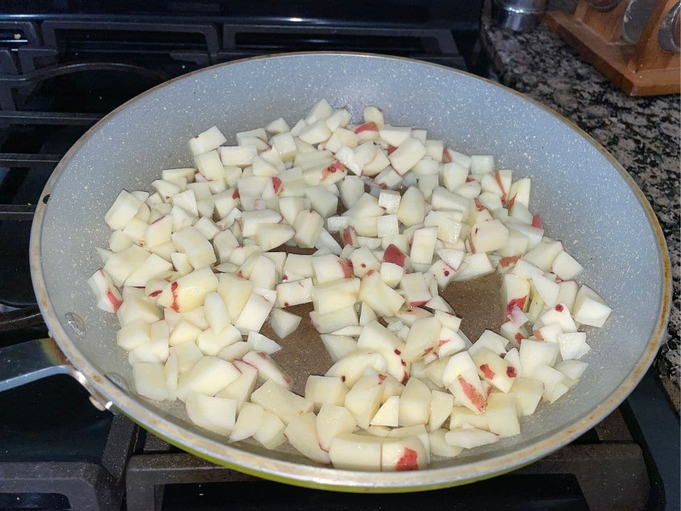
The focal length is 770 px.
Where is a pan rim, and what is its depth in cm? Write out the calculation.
Location: (344, 476)
Opposite edges: (58, 342), (649, 365)
Span in pixels = sqrt((649 - 58)^2 + (365 - 342)^2) = 591 px
Real span ≈ 27.5 cm
Distance = focal length * real span / span in pixels = 770 * 27.5 / 591 = 35.8 cm
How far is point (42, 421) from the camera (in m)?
0.414
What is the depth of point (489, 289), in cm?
50.1
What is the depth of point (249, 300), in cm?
46.7
